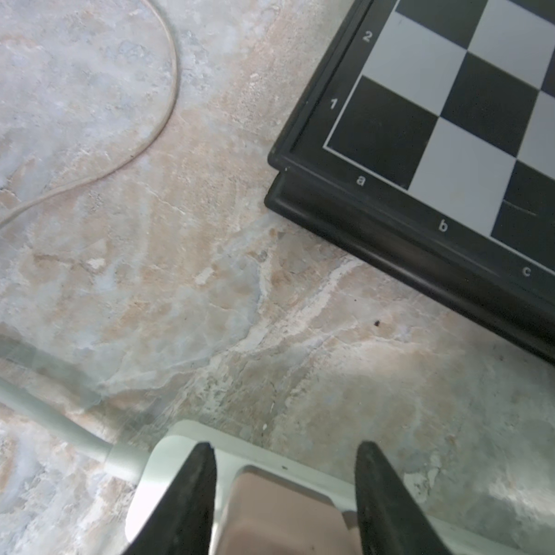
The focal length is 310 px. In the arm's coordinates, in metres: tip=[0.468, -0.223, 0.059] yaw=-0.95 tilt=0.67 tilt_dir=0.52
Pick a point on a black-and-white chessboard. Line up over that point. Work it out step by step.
Black-and-white chessboard: at (541, 118)
Going straight down, the gripper lands at: (273, 420)
Gap right in the image: about 0.120 m
Gap up in the image: about 0.127 m
Image right, in the arm's axes = (cos(yaw), sin(yaw)) = (cos(-0.95), sin(-0.95)) = (0.582, -0.813)
Image up, in the arm's axes = (-sin(yaw), cos(yaw)) = (0.813, 0.582)
Move = gap right * image right + gap up * image up = 0.120 * (0.582, -0.813) + 0.127 * (0.813, 0.582) = (0.173, -0.024) m
Target = tip + move = (0.468, -0.223) + (0.173, -0.024) = (0.641, -0.247) m
Length of the move = sqrt(0.173^2 + (-0.024)^2) = 0.175 m
Lined up to begin with (within 0.02 m)? 0.175 >= 0.02, so no
